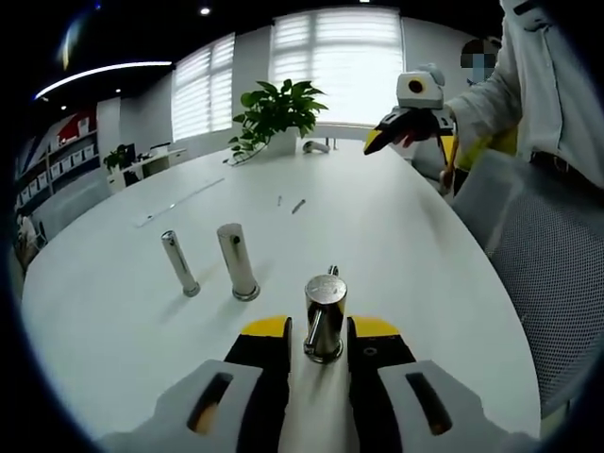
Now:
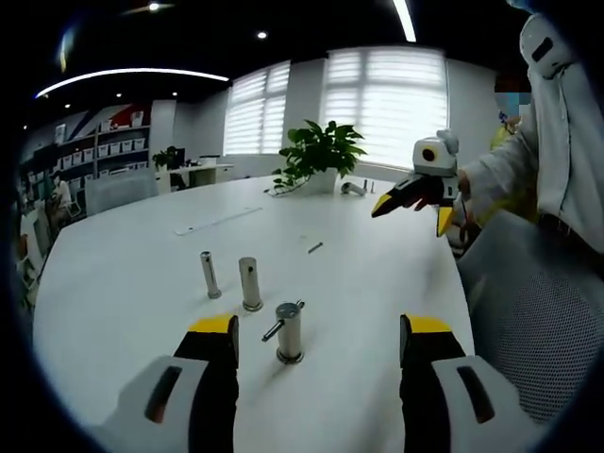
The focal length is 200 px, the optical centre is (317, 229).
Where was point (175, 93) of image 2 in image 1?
[118, 90]
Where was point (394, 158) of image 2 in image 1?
[350, 115]
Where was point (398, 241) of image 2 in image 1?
[383, 188]
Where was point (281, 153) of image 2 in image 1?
[236, 120]
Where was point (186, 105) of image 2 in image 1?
[130, 99]
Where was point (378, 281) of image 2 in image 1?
[383, 231]
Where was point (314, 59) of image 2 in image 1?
[260, 28]
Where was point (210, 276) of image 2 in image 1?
[181, 264]
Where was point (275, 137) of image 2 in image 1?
[224, 112]
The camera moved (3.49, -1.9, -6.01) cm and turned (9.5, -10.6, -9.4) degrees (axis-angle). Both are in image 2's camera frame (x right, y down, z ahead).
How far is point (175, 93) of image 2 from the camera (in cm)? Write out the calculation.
In image 1: (118, 90)
Lens distortion: too large to triangulate
Depth ≈ 318.9 cm
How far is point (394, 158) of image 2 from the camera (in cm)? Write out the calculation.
In image 1: (350, 115)
Lens distortion: too large to triangulate
Depth ≈ 222.0 cm
